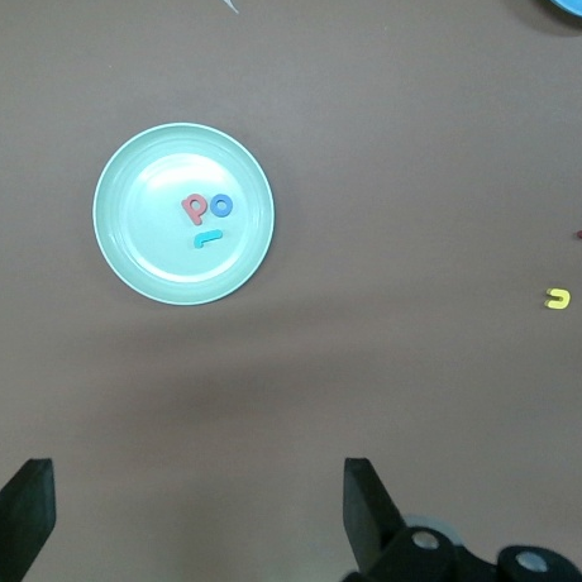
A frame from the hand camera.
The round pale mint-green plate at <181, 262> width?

Around 19.8 cm

